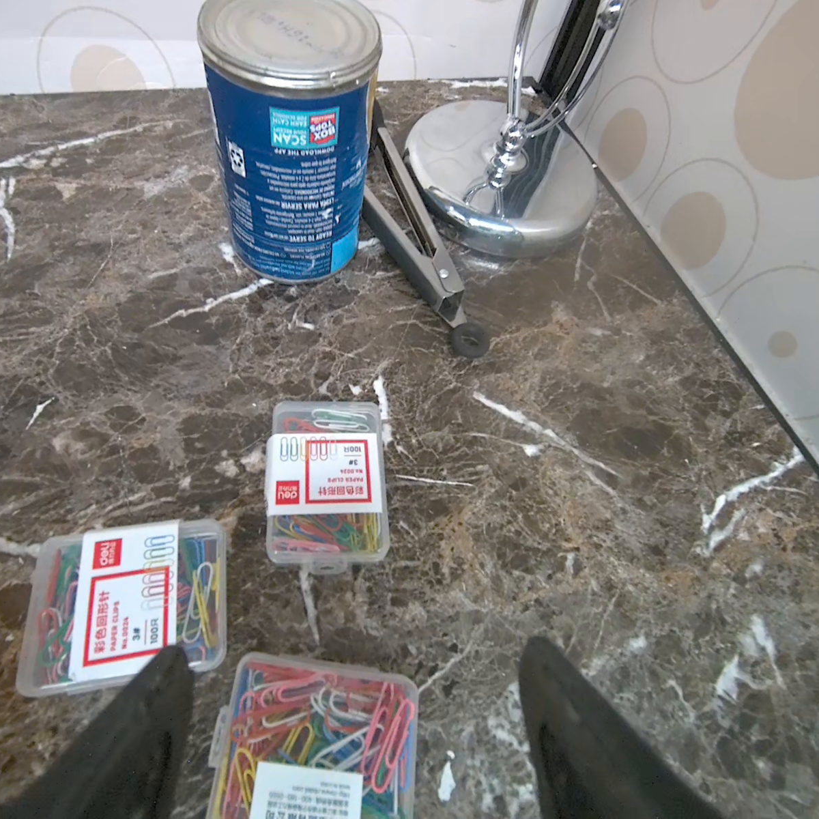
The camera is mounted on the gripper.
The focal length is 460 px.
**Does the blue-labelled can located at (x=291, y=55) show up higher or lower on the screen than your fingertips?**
Higher

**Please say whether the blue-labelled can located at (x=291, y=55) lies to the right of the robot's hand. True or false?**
False

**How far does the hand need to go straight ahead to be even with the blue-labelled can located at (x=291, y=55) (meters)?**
0.179

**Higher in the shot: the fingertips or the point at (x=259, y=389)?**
The point at (x=259, y=389)

